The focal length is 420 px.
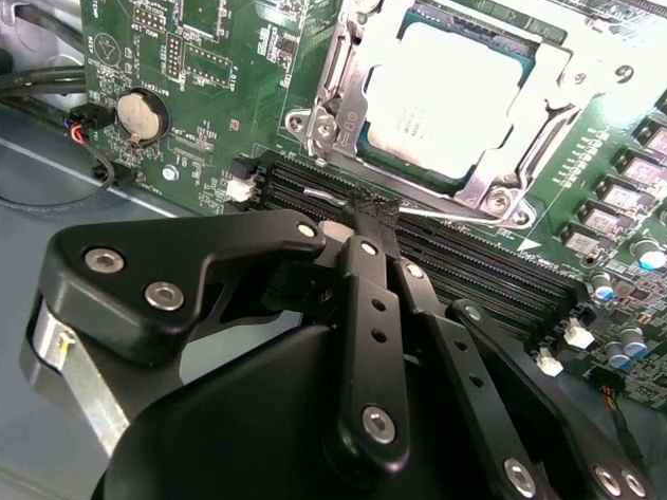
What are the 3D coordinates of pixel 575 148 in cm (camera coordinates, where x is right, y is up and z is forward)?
(8.2, 3.4, 14.1)

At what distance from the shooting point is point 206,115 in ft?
0.568

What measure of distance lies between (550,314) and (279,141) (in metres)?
0.133

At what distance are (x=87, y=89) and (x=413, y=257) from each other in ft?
0.529

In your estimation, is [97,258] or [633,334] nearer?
[97,258]

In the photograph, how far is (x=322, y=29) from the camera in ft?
0.467

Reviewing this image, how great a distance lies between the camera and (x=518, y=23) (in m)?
0.124

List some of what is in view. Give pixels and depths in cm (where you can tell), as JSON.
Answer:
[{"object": "thin wire lever", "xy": [461, 216]}, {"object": "cpu cover", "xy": [339, 76], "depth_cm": 14.4}]

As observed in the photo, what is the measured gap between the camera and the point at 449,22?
12.6 centimetres

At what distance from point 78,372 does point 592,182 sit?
6.29 inches

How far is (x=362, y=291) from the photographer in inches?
3.71

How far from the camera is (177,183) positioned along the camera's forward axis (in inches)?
7.76

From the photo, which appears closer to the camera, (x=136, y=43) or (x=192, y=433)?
(x=192, y=433)

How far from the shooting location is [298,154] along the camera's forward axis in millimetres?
171

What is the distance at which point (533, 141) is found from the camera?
139 mm

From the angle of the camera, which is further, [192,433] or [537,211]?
[537,211]

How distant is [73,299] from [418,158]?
118 mm

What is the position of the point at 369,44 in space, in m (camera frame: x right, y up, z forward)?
(0.012, 0.067, 0.135)
